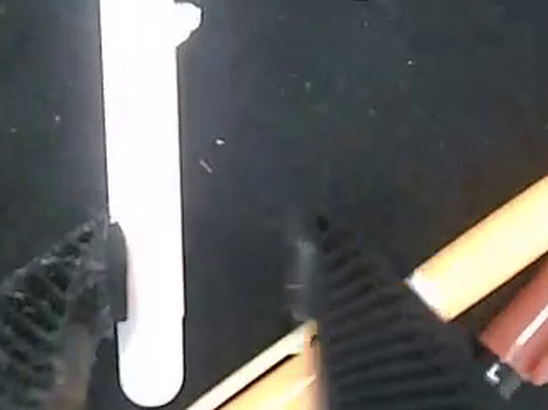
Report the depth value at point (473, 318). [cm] 15.9 cm
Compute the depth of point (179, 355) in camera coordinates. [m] 0.141 m
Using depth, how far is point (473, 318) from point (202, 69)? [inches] 3.0 in
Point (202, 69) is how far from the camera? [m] 0.133 m
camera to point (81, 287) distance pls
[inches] 4.3 in
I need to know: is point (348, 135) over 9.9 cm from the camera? Yep
